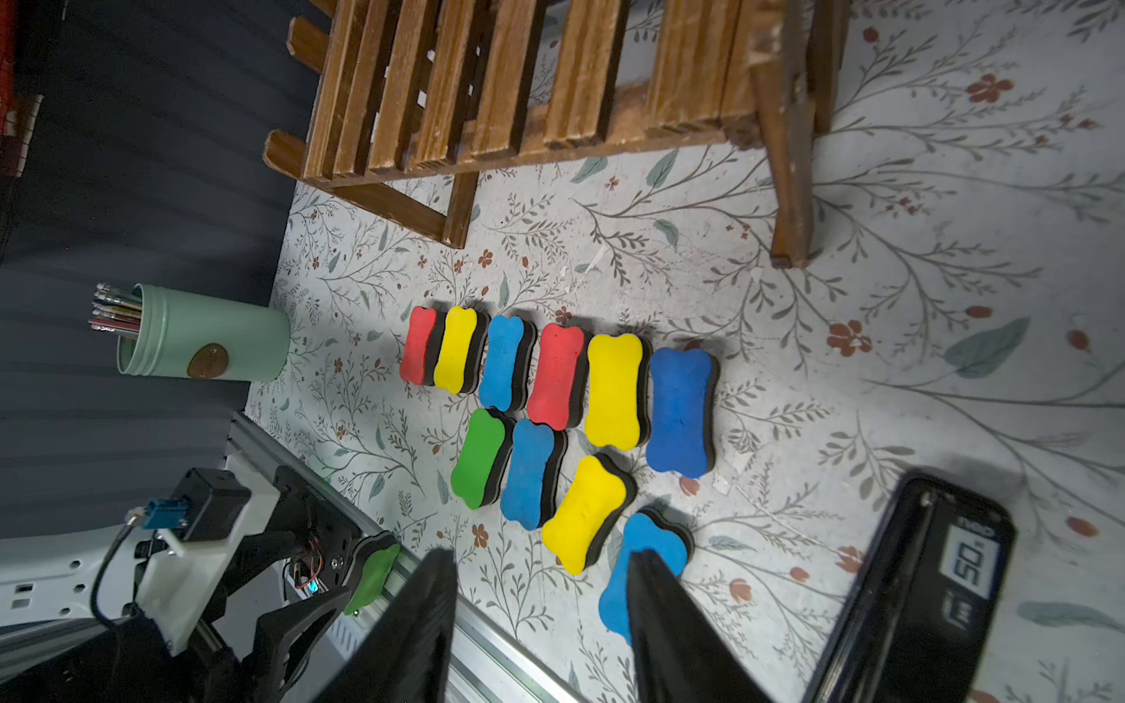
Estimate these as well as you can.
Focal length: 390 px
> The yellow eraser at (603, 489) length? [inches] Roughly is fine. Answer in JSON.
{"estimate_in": 3}
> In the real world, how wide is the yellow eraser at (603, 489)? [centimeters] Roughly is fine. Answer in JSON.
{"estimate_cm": 4}
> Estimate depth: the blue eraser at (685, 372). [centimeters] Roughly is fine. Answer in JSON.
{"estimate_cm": 24}
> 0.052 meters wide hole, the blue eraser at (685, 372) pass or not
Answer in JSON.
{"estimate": true}
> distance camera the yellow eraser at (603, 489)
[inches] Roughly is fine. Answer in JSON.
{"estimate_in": 10}
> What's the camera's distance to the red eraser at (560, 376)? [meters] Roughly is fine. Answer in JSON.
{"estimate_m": 0.29}
